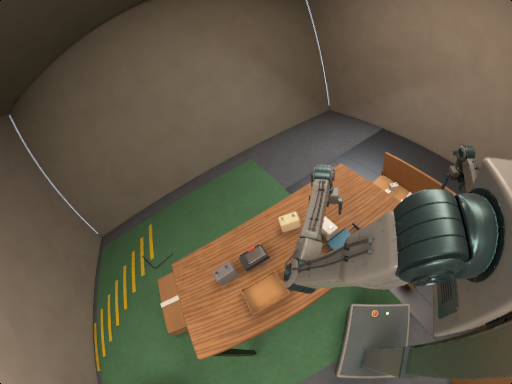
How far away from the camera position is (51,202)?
1.790m

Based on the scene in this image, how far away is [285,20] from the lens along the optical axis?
2.320 meters

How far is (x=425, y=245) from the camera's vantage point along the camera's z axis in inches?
5.55

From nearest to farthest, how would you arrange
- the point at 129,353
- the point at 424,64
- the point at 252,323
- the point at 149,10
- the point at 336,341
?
the point at 252,323 → the point at 336,341 → the point at 129,353 → the point at 424,64 → the point at 149,10

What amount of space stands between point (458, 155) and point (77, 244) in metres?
4.182

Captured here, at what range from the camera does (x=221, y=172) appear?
309.4 cm

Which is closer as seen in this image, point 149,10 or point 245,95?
point 149,10

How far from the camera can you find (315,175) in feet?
2.129

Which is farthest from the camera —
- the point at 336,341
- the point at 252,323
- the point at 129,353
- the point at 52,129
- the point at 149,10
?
the point at 52,129

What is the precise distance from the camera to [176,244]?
2.207 m

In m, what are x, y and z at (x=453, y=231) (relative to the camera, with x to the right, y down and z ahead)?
(0.212, 0.042, 0.125)

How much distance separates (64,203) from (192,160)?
2502 mm

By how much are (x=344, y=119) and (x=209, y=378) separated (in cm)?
423.7

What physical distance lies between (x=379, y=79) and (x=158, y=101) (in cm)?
334.8

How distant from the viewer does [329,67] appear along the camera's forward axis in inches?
116.67

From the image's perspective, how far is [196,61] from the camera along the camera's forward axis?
2.230m

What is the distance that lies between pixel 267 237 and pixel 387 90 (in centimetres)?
292.5

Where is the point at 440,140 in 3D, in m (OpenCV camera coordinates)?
(2.597, -0.725, 1.750)

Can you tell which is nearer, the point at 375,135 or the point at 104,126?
the point at 104,126

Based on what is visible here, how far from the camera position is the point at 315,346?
1046 mm

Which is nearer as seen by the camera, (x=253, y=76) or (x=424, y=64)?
(x=424, y=64)

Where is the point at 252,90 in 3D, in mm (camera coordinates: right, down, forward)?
(-57, -1654, 2840)

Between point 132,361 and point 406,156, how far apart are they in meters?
4.175
